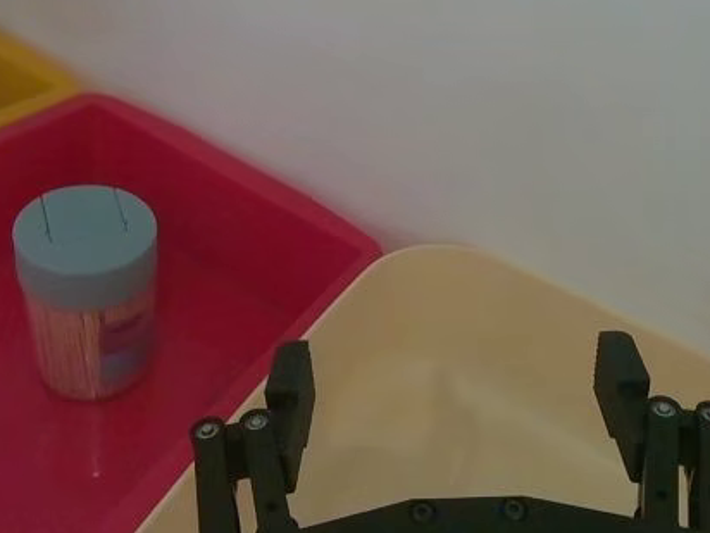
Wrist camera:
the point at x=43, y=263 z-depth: 24.3 cm
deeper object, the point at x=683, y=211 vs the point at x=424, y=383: the point at x=424, y=383
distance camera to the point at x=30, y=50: 35.4 cm
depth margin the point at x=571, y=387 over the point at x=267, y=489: 17.2 cm
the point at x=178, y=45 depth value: 33.3 cm
